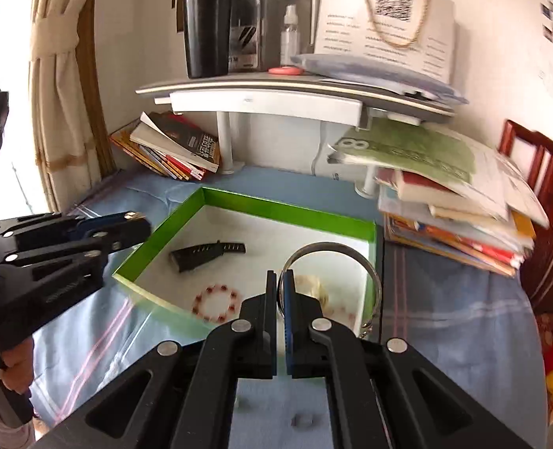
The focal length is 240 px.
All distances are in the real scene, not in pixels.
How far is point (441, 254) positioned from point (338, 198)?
0.24m

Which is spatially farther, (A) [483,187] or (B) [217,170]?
(B) [217,170]

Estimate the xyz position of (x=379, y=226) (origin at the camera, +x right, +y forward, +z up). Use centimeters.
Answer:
(18.4, 40.8, -0.4)

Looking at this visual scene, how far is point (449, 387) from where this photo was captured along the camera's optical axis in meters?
0.04

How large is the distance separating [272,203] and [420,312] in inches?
10.22

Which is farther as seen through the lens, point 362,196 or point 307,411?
point 362,196

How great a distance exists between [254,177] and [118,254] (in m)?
0.35

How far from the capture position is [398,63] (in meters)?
0.29

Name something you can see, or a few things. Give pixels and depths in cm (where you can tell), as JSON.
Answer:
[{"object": "green-walled box", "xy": [244, 200], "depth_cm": 35.9}, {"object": "silver bangle", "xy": [332, 249]}]

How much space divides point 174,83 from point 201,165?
0.776 ft

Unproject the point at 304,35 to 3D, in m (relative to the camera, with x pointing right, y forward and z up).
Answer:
(0.045, 0.313, 0.315)

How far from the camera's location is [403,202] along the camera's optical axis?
1.056ft

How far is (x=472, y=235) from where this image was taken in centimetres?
28.0

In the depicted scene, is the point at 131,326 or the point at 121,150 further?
the point at 121,150

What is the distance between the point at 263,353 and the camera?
2.88 inches

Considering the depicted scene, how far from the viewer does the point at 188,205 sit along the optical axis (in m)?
0.35

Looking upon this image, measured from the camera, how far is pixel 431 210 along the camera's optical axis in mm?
286

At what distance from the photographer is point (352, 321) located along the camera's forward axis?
0.27 metres
